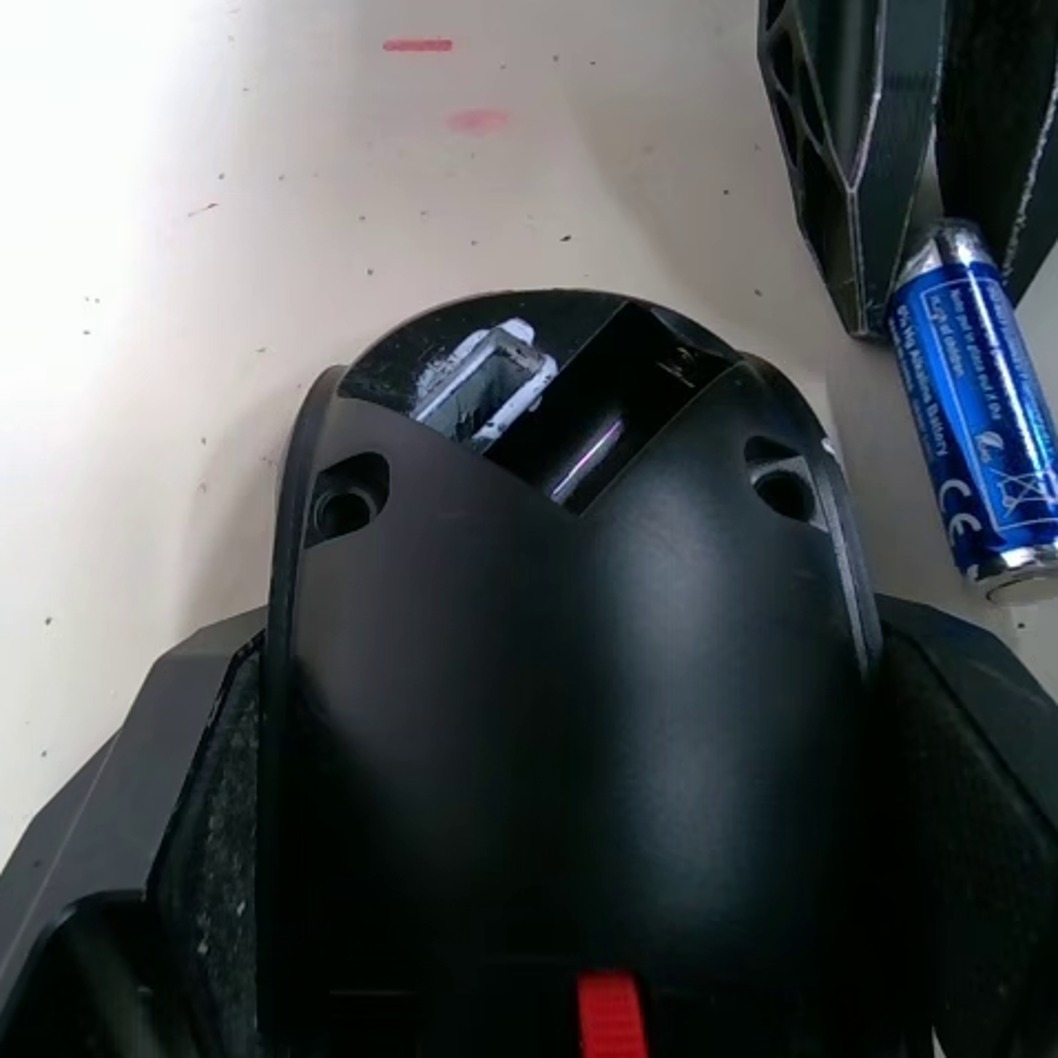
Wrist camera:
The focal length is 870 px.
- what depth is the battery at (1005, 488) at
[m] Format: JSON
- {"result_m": 0.098}
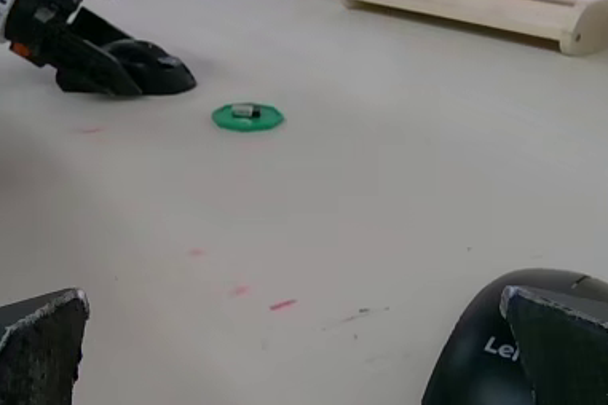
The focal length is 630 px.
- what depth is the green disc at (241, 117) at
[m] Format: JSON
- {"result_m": 0.425}
